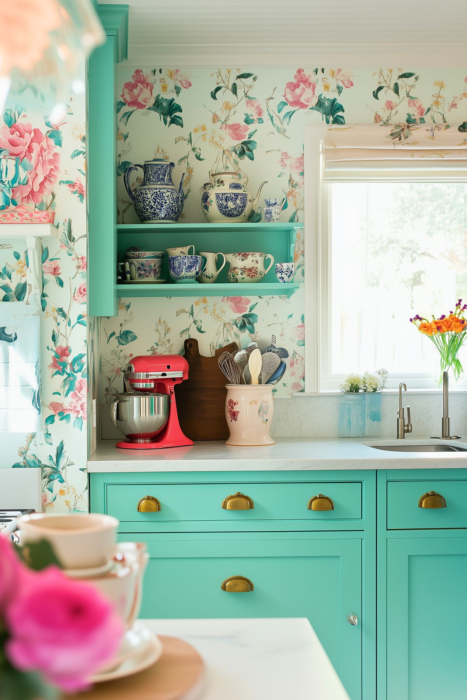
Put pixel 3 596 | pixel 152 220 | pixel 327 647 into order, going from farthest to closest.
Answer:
pixel 152 220, pixel 327 647, pixel 3 596

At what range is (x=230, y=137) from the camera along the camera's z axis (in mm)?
2738

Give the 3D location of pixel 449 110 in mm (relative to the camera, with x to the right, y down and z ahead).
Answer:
(947, -1050, 2783)

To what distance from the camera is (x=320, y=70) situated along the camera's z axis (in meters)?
2.74

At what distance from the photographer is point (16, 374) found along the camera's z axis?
6.86 ft

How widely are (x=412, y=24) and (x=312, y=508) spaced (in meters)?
1.90

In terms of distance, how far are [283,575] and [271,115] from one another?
1.87 m

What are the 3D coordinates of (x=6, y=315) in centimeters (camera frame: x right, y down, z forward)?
(-75, -11, 210)

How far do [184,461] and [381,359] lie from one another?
45.1 inches

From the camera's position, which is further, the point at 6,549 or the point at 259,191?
the point at 259,191

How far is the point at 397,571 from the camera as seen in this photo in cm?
217

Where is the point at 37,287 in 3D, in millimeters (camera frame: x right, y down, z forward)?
(-651, -210, 2113)

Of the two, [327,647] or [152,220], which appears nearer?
[327,647]

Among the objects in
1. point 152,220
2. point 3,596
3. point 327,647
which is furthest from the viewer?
point 152,220

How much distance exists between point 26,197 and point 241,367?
1041 mm

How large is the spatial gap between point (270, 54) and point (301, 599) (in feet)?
7.11

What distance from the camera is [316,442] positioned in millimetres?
2576

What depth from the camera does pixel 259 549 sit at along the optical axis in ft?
6.98

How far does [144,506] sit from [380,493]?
806 millimetres

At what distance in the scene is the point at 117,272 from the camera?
258cm

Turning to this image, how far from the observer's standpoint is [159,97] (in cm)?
271

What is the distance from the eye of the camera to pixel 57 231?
2131mm
